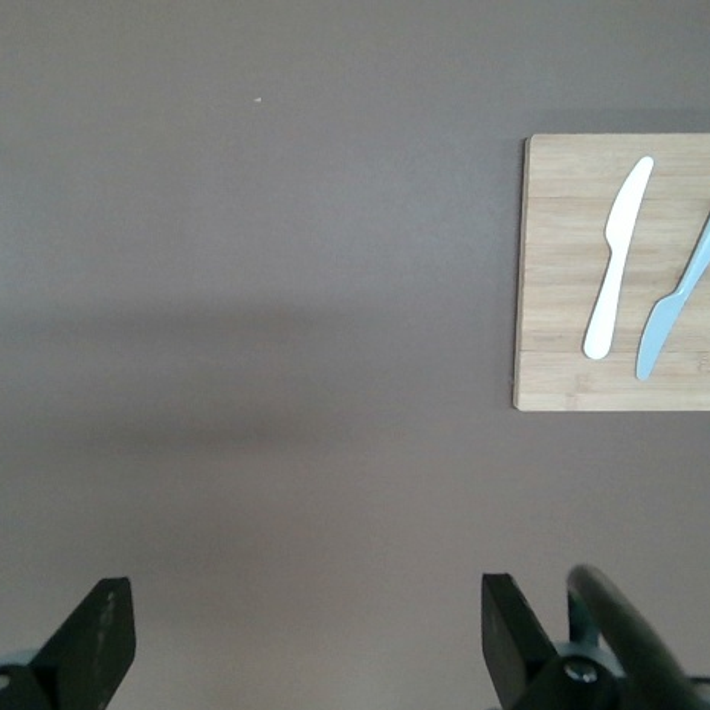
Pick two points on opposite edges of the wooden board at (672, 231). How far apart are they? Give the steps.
Actual span ≈ 23.7 cm
Endpoints: (672, 135), (672, 409)
Span in the image = 409 - 135 = 274 px
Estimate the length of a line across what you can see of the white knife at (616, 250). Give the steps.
Actual span ≈ 16.8 cm
Endpoints: (591, 358), (637, 162)
Span in the image = sqrt((637 - 591)^2 + (358 - 162)^2) = 201 px
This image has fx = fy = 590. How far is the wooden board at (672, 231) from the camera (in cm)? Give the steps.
Depth = focal length * actual span / span in the image = 590 * 23.7 / 274 = 51.0 cm
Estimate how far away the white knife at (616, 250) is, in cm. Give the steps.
Depth = focal length * actual span / span in the image = 590 * 16.8 / 201 = 49.3 cm
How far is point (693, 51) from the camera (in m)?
0.49
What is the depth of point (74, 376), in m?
0.54
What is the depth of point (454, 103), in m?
0.49
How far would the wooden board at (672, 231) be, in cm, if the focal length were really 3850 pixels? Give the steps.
Depth = focal length * actual span / span in the image = 3850 * 23.7 / 274 = 333.0 cm
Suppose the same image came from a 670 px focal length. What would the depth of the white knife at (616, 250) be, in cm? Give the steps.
Depth = focal length * actual span / span in the image = 670 * 16.8 / 201 = 56.0 cm
